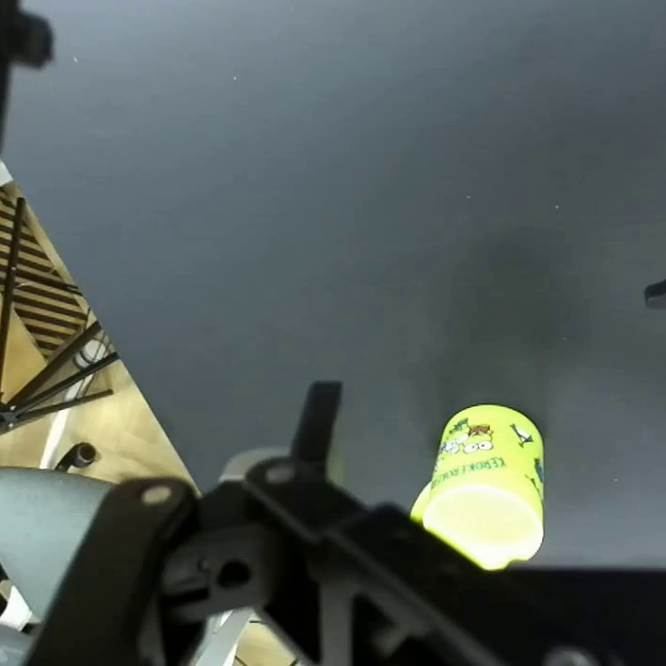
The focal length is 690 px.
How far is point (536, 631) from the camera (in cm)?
7.3
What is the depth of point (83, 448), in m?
1.763
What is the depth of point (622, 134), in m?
0.440
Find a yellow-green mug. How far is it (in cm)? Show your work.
Pixel: (480, 499)
Opposite edges: (436, 464), (542, 506)
Size in pixels = √((542 - 436)² + (506 - 464)²) = 114 px
Actual size ≈ 8.6 cm
Distance = focal length · actual size / size in pixels = 690 · 8.6 / 114 = 52.1 cm
